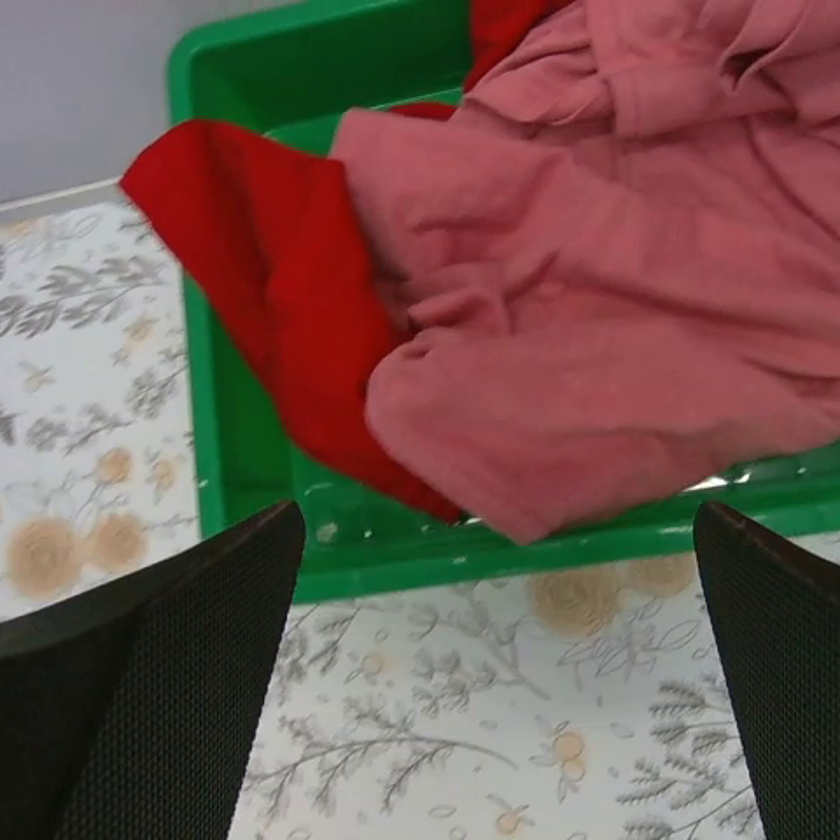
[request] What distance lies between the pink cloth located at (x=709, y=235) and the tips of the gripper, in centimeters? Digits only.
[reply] 17.4
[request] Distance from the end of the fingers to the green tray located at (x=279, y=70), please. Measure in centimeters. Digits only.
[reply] 25.9
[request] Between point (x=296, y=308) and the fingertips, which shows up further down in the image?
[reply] the fingertips
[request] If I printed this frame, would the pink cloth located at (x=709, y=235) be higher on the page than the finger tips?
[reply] yes
